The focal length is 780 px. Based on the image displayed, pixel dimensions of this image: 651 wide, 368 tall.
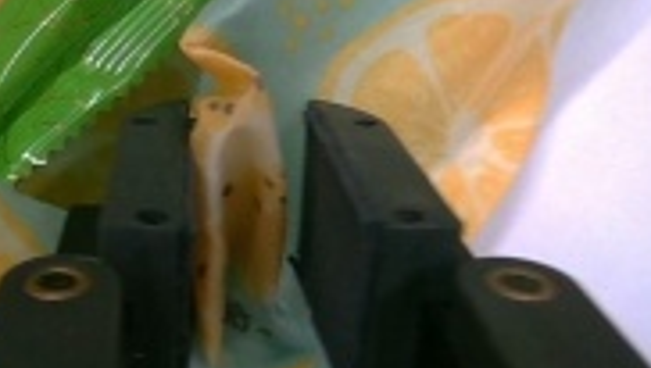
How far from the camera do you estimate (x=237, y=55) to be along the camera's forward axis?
4.01 inches

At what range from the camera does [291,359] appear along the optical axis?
0.097 metres

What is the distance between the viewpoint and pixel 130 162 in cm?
8.5

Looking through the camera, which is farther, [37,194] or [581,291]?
[37,194]

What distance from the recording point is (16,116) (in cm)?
10.4

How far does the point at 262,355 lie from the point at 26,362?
1.57 inches

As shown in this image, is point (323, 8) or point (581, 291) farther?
point (323, 8)

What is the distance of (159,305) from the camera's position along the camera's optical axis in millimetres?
75

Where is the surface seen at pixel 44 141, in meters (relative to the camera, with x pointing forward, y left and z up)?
(0.104, 0.039, 0.006)

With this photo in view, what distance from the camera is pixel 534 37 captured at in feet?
0.421

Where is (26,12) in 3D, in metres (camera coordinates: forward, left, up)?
(0.104, 0.042, 0.024)

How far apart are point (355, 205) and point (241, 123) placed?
23 mm

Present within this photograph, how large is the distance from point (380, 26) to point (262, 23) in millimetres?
17

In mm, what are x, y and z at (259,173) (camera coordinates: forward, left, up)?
(98, 9, 1)

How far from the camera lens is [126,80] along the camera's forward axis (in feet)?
0.357

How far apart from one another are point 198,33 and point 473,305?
5.6 cm

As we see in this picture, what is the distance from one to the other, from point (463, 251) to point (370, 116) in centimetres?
2.6

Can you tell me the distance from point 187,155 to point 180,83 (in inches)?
0.71

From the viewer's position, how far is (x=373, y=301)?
80 mm

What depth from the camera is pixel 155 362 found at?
77 mm
